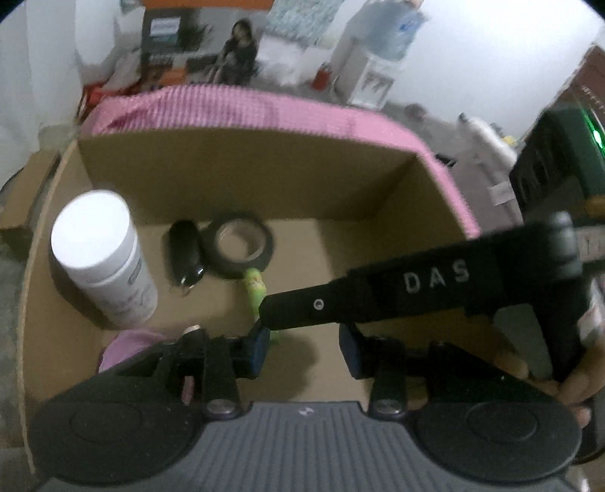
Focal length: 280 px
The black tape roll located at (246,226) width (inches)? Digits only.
3
